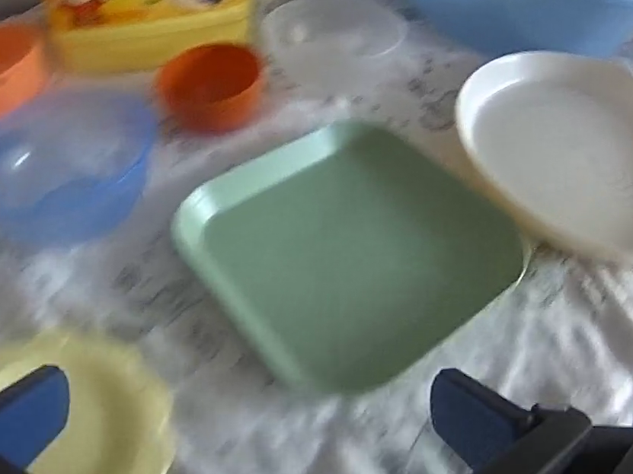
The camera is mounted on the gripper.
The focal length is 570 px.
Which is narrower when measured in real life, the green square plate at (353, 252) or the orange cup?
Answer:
orange cup
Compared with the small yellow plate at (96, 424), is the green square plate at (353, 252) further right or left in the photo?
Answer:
right
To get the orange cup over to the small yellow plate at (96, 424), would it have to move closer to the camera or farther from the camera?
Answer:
closer
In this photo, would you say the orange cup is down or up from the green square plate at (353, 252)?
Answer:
up
